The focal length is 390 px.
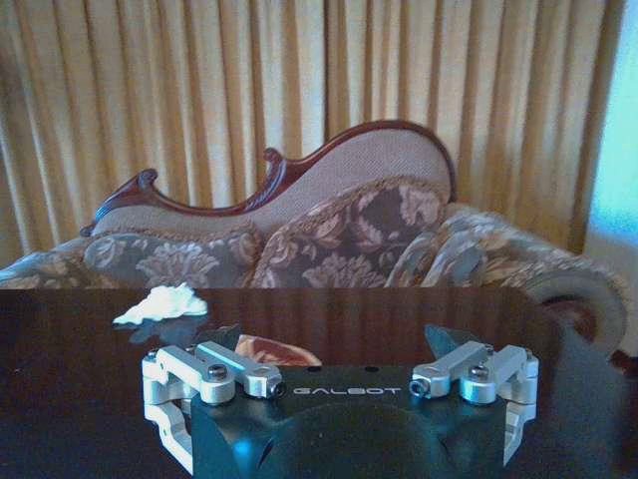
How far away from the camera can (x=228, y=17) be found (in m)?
2.056

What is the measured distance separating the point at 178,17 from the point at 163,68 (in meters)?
0.272

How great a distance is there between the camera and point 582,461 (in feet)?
0.962

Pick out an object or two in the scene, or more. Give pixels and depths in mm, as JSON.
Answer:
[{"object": "white scrap", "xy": [160, 302], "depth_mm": 520}]

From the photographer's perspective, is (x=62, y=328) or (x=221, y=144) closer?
(x=62, y=328)

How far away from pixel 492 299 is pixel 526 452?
287 millimetres

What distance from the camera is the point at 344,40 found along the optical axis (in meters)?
2.102

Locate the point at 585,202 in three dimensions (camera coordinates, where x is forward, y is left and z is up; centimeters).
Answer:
(226.6, -158.8, 22.9)

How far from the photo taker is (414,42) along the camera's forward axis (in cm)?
211.6

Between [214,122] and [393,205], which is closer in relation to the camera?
[393,205]

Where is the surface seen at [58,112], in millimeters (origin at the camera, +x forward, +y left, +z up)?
(2203, 1460, 734)

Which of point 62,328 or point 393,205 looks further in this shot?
point 393,205

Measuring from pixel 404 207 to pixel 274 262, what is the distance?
1.764 ft

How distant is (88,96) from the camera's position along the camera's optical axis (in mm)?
2173

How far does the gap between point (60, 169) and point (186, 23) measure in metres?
1.128

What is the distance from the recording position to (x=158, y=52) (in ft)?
6.900

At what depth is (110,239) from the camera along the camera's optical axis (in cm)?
155.0

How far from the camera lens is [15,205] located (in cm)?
231.8
